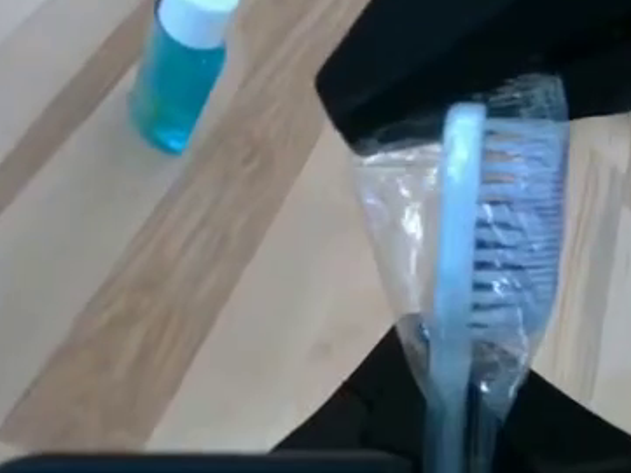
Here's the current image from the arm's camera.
Prompt: Estimate depth: the point at (310, 60). I need it in centimeters.
Response: about 31.8cm

Prompt: If you stretched a string from the point at (296, 418) straight to the point at (353, 358), how long would it be? I need it in centimeters.
Response: about 4.0cm

Prompt: Compute the norm of the vector from the point at (310, 60) to the point at (509, 301). I need it in centimeters.
Response: about 26.9cm

Prompt: Ranking the point at (30, 411) and the point at (250, 330) by distance from the camera, which comes out farther?
Response: the point at (250, 330)

Prompt: Is it the point at (353, 358) or the point at (509, 301) that's farther from the camera?
Response: the point at (353, 358)

Prompt: How far does the camera sit from the point at (296, 418)? I need it in centimeters.
Response: about 24.7cm

Prompt: Let me know the depth of the point at (544, 295). I need it in centimeters.
Response: about 7.3cm

Prompt: How far apart are the point at (544, 295) and the point at (250, 330) in real space, point to point? I need it in centimeters.
Response: about 19.1cm

